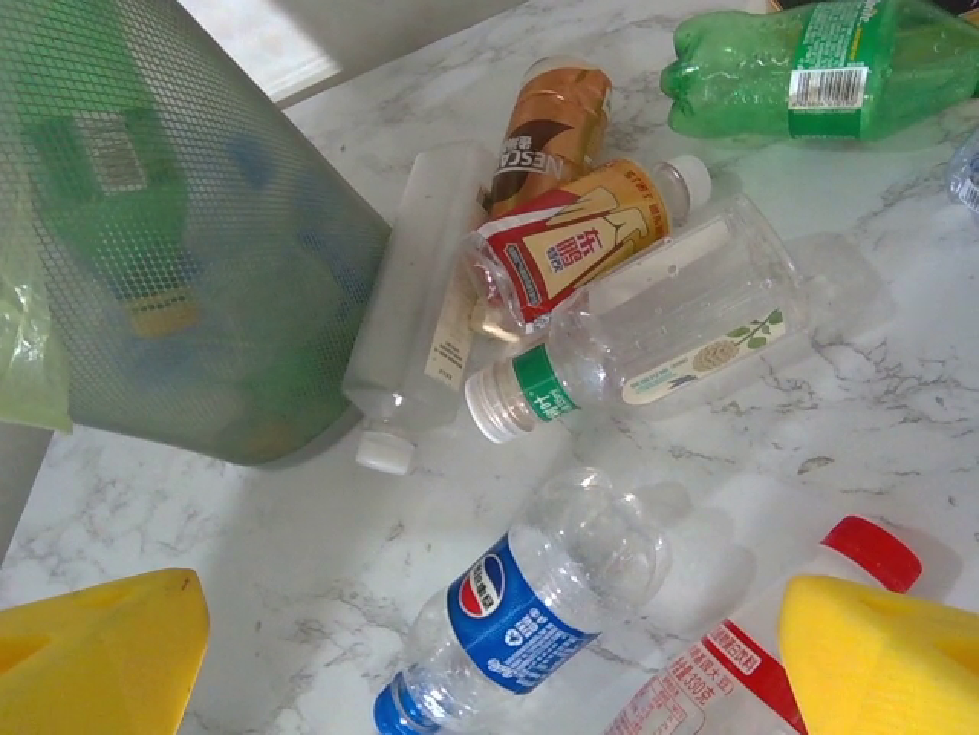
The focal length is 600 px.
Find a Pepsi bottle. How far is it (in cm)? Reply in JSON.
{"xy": [583, 558], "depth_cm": 23.5}
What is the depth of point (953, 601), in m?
0.220
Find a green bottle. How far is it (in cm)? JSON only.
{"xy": [110, 184], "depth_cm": 23.6}
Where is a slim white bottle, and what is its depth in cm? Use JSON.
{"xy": [409, 359], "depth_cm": 33.5}
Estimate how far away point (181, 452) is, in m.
0.490
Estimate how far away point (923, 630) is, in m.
0.071
